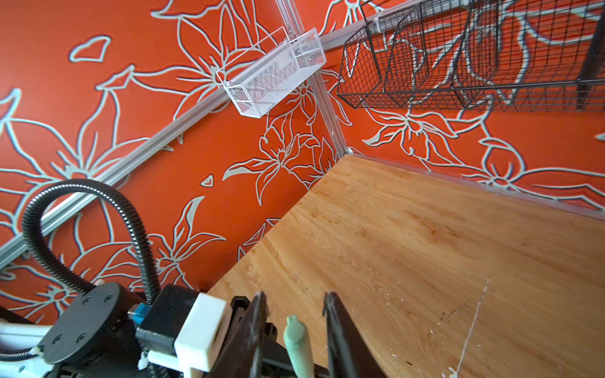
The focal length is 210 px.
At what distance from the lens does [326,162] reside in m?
0.89

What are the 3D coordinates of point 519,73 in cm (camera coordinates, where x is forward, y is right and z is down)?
(35.4, 37.5, -17.2)

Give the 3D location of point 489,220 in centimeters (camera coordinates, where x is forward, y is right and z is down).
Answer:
(45.0, 41.2, 7.6)

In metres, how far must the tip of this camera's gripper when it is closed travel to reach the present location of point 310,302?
0.47

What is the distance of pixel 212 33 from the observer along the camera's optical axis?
22.18 inches

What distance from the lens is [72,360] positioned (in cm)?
15.3

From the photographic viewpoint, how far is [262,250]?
708mm

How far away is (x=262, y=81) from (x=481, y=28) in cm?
41.7

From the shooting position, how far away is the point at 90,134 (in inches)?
19.09

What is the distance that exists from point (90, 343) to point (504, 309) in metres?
0.54

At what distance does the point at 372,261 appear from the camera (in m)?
0.51

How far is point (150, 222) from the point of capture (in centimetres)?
59.5

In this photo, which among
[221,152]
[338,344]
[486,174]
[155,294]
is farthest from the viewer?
[221,152]

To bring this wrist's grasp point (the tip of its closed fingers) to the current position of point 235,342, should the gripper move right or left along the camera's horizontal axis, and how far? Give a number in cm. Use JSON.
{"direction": "left", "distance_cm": 1.8}

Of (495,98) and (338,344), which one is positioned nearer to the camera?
(338,344)

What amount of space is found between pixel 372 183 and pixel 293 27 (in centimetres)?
51.8

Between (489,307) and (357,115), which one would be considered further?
(357,115)

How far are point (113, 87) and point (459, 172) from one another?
0.88 m

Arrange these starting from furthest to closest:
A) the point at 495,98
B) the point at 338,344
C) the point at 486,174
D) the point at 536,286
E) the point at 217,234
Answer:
the point at 217,234, the point at 486,174, the point at 495,98, the point at 536,286, the point at 338,344

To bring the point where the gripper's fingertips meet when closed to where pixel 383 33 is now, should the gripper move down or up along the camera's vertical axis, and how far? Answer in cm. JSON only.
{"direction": "up", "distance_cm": 36.1}

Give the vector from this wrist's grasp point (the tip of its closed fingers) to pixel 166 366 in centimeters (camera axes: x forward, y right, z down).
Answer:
(4.5, -8.4, 6.3)

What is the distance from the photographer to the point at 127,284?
0.60m

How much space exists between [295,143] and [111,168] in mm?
532

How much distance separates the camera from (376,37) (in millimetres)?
489

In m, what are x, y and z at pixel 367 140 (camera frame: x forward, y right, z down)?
(0.764, 0.260, -0.144)

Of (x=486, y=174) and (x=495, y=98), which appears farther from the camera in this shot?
(x=486, y=174)

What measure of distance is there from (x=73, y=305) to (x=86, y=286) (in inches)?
0.60
